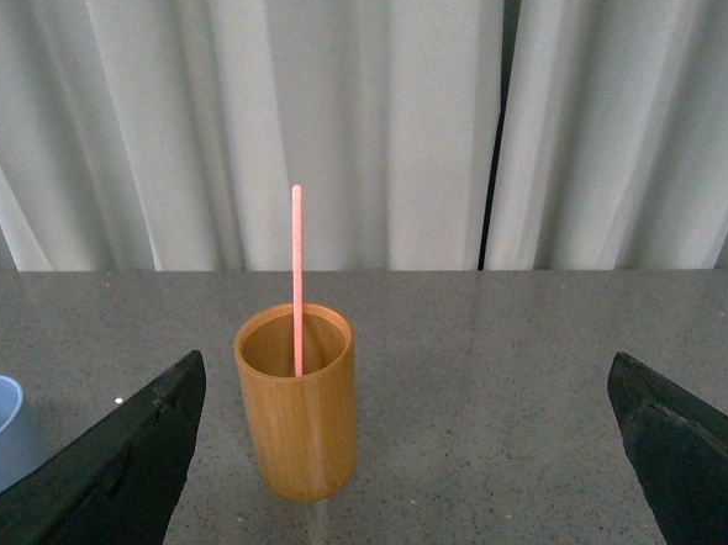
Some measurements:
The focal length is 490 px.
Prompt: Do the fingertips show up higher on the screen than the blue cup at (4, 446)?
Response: Yes.

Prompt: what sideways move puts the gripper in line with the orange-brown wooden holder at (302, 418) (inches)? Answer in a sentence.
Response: Seen from the wrist camera, the orange-brown wooden holder at (302, 418) is offset from the fingertips by 1.7 inches left.

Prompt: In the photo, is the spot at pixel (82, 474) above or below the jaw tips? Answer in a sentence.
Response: In the photo, the spot at pixel (82, 474) is below the jaw tips.

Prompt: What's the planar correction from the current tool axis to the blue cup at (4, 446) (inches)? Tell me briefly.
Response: Go 9.0 inches left and 7.3 inches down.

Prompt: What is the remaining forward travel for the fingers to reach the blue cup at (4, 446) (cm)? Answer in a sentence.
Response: To be level with the blue cup at (4, 446), the gripper must still advance 12.6 centimetres.

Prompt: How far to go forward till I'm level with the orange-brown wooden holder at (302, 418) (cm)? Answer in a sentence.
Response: For the fingertips to be even with the orange-brown wooden holder at (302, 418), the arm must advance 14.6 centimetres.

